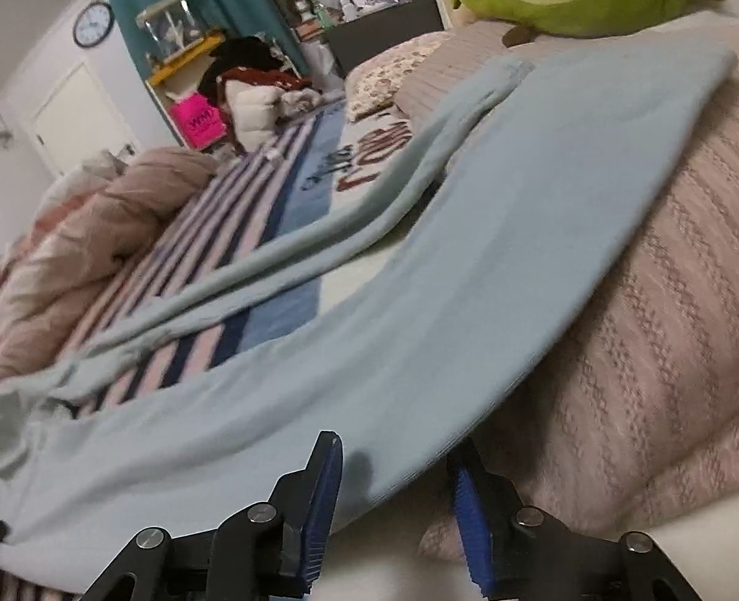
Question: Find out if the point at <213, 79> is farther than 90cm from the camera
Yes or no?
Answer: yes

